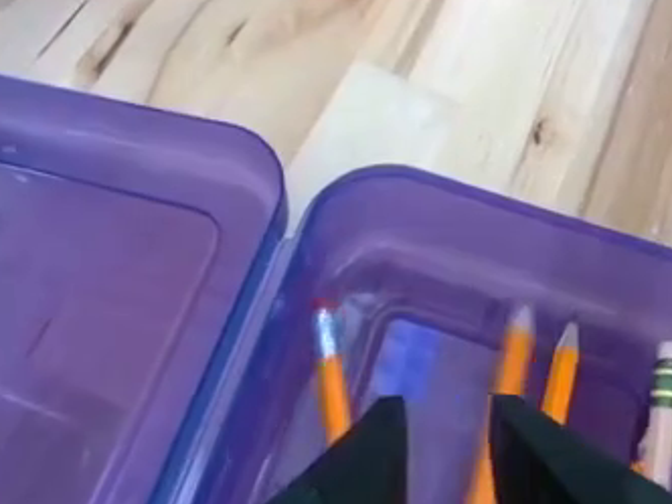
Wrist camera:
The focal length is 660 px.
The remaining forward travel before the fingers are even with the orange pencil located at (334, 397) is 0.071 m.
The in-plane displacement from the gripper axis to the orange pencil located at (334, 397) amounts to 0.027 m to the left and 0.031 m down.
